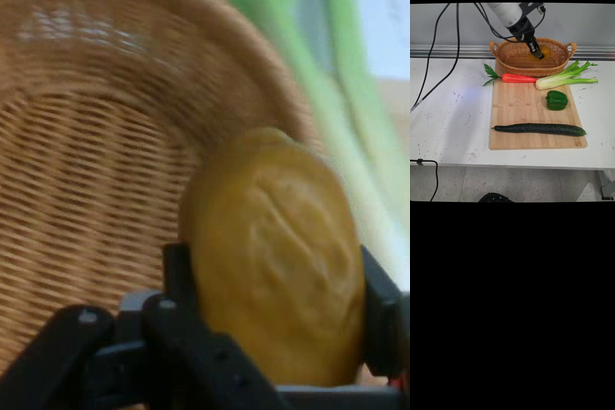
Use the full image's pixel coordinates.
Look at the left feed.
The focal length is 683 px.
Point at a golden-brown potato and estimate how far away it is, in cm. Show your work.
Position in the image: (276, 252)
Edge pixels: (196, 285), (359, 240)
Apparent size = √((359 - 196)² + (285 - 240)²) = 169 px
True size ≈ 3.9 cm
Depth = focal length · true size / apparent size = 683 · 3.9 / 169 = 15.8 cm
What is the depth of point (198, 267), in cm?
15.8
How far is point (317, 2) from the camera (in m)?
0.392
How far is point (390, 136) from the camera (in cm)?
34.6
